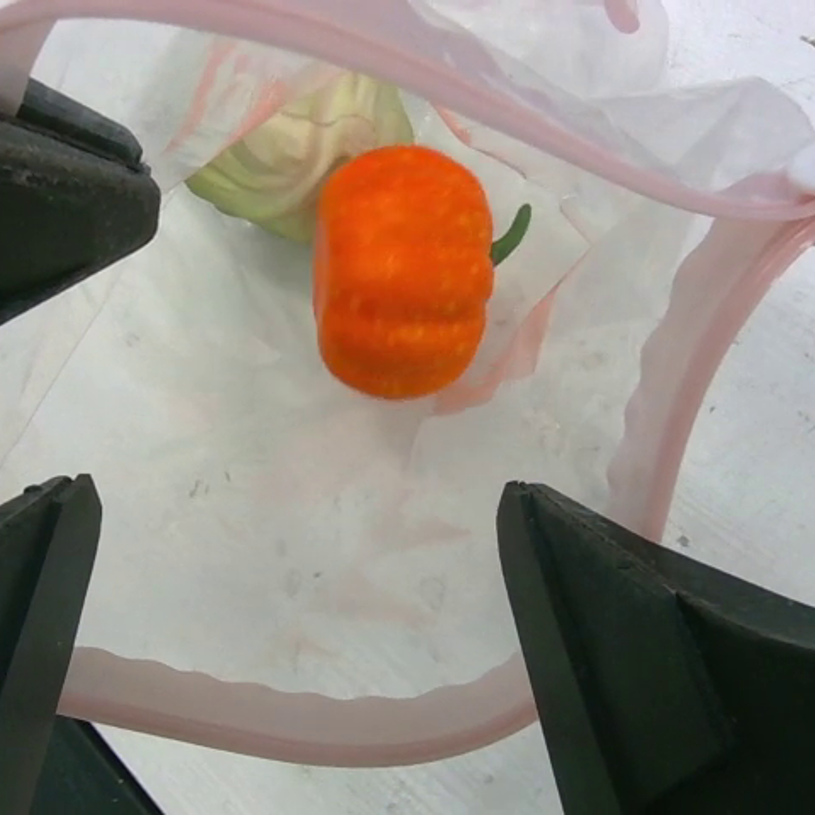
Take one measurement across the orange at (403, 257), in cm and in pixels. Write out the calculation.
True size ≈ 8.4 cm
Endpoints: (403, 145), (403, 398)
Apparent size = 398 - 145 = 253 px
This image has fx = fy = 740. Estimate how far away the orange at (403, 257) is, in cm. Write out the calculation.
Distance = focal length * true size / apparent size = 740 * 8.4 / 253 = 24.6 cm
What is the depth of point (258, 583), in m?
0.317
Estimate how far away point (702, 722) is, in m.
0.074
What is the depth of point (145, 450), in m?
0.346
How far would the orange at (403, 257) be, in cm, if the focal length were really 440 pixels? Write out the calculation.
Distance = focal length * true size / apparent size = 440 * 8.4 / 253 = 14.6 cm
